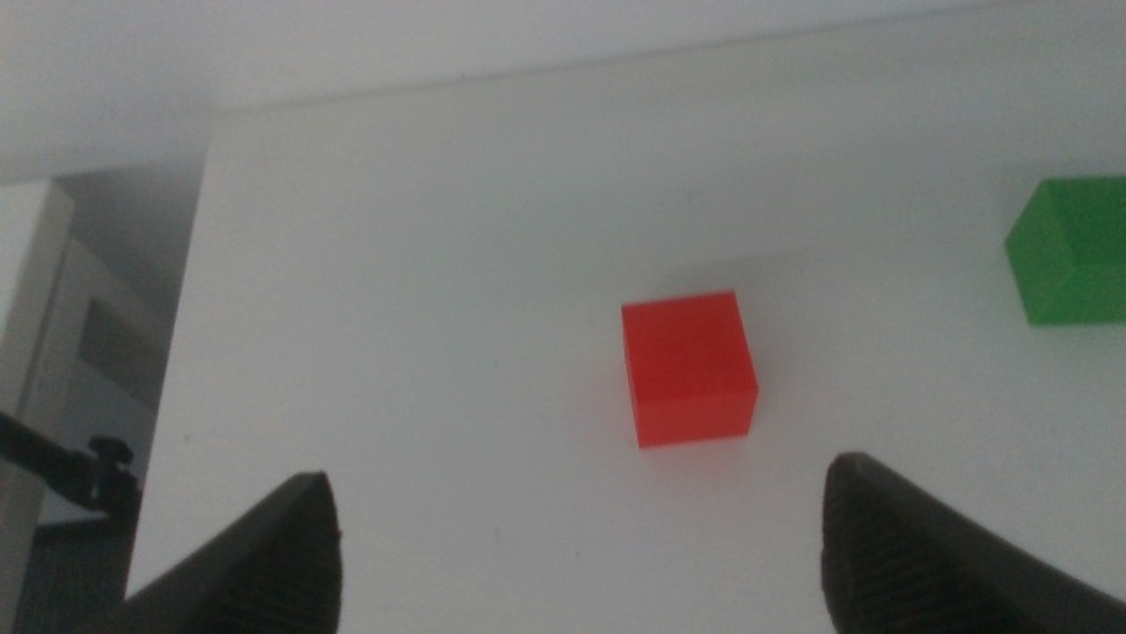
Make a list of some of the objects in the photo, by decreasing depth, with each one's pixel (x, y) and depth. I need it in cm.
green cube: [1067, 250], 35.3 cm
red cube: [692, 377], 33.4 cm

